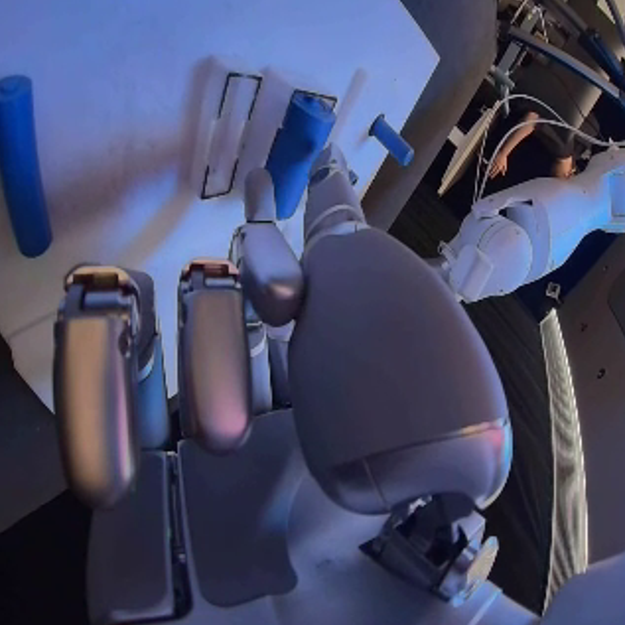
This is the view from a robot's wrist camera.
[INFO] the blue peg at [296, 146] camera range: 0.12 meters
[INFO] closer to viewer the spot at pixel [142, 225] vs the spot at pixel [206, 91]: The spot at pixel [206, 91]
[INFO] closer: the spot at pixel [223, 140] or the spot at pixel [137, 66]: The spot at pixel [137, 66]
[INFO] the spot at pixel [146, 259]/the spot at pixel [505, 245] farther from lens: The spot at pixel [505, 245]
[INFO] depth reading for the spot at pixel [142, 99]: 0.07 meters
